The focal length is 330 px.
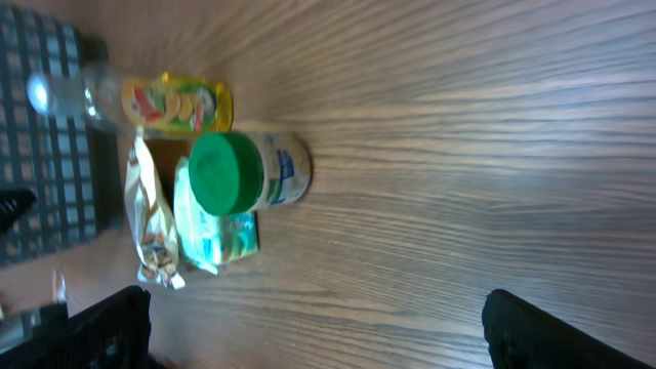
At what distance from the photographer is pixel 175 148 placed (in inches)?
17.36

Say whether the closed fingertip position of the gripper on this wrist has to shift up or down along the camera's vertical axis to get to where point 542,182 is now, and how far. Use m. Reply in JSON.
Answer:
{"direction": "up", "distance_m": 0.035}

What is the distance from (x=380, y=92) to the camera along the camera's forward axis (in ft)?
0.837

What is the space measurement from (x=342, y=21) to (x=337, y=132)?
0.090 metres

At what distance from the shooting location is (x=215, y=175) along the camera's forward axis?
25.5 centimetres

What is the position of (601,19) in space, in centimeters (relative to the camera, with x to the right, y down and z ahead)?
(14.6, -8.6, 17.5)

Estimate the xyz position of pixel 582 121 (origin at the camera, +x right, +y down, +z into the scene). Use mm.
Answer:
(144, -34, 183)

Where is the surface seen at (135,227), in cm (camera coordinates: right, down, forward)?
(-21.8, 5.0, 38.1)

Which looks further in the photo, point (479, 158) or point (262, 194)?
point (262, 194)

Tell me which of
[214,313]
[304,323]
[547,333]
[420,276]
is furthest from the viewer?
[214,313]

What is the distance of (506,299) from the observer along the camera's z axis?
0.084 meters

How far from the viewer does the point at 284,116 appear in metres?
0.318

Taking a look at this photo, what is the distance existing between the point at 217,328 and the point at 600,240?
40.5 centimetres

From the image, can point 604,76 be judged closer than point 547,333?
No

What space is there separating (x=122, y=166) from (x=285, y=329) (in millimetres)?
400

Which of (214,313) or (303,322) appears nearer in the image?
(303,322)

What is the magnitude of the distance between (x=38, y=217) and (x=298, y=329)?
1.324ft

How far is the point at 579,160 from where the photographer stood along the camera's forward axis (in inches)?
7.30

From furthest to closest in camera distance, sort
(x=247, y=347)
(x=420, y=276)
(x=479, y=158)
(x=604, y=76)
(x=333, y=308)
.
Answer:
(x=247, y=347) > (x=333, y=308) > (x=420, y=276) > (x=479, y=158) > (x=604, y=76)

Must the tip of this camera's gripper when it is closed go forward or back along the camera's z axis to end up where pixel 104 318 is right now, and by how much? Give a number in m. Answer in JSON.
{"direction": "back", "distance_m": 0.020}

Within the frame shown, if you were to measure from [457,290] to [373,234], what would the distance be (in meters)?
0.074

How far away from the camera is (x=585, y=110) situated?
0.597 ft

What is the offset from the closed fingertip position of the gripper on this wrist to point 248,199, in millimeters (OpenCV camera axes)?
(-57, -23, 156)

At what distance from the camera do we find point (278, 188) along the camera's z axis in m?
0.271

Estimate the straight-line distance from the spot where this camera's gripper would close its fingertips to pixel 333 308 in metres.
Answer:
0.223

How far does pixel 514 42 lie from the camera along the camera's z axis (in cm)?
19.9

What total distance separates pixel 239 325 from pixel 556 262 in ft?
1.092
